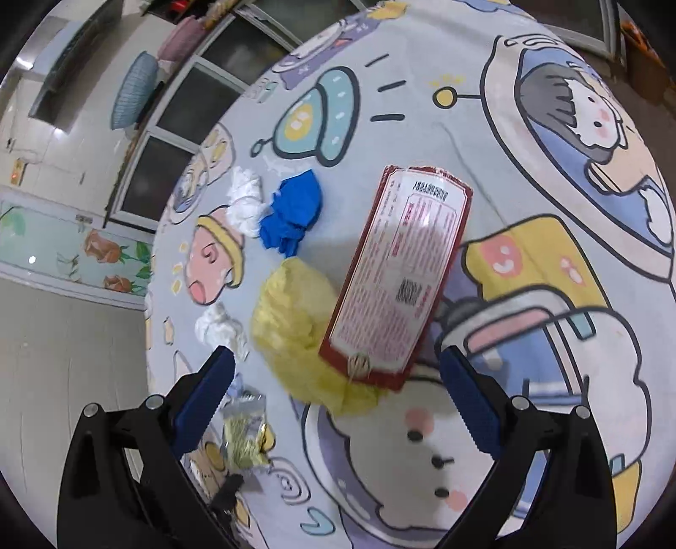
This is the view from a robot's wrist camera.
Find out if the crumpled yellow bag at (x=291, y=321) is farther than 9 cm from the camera yes
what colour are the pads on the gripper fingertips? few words dark blue
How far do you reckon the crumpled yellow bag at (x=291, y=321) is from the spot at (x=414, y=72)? 24.9 cm
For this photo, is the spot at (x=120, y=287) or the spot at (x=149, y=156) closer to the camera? the spot at (x=149, y=156)
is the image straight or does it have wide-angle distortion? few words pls wide-angle, fisheye-like distortion
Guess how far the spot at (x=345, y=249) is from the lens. 19.7 cm
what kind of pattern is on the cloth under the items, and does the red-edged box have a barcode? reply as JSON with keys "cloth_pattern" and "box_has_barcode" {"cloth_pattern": "cartoon characters", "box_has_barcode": true}
